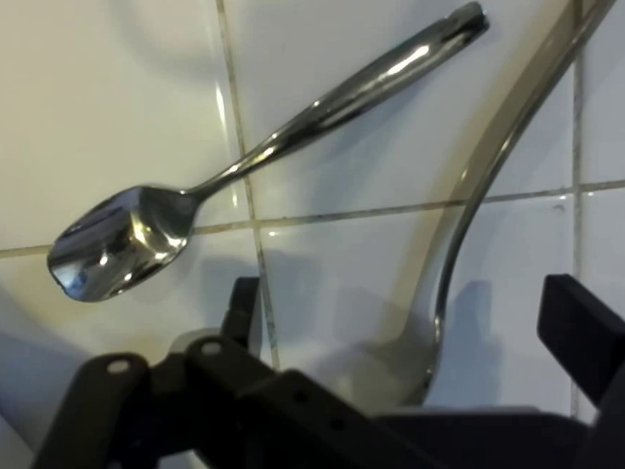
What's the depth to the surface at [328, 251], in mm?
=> It's roughly 191 millimetres from the lens.
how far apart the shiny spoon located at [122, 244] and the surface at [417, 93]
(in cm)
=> They're about 11.1 centimetres apart.
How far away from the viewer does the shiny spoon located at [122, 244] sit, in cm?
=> It's about 17.2 centimetres away.
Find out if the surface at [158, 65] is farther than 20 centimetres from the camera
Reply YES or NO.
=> NO
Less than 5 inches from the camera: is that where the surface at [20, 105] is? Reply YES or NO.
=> NO
